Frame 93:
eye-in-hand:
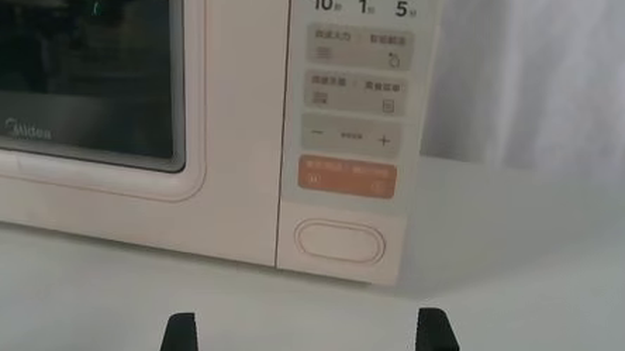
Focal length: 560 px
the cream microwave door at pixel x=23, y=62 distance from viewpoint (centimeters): 35.8
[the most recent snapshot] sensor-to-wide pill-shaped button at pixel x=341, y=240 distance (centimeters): 35.4
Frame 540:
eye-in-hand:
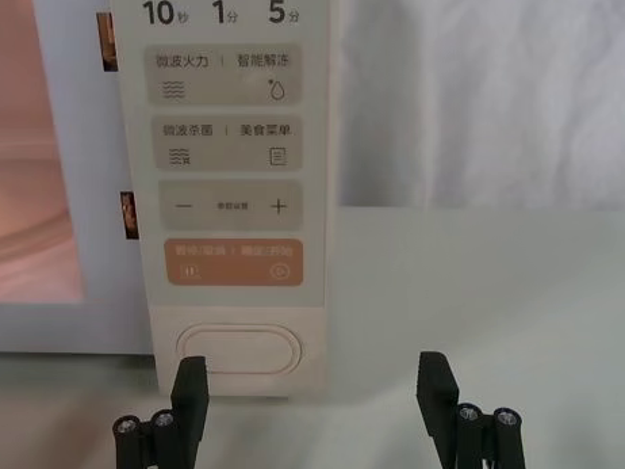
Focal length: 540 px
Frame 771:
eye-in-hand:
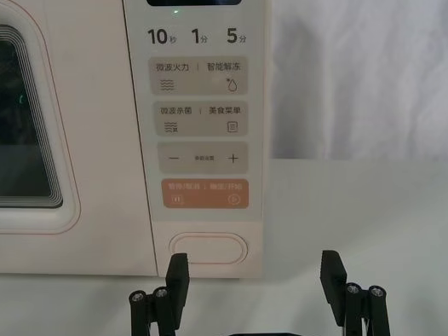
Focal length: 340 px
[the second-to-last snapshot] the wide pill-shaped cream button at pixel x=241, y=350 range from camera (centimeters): 24.6
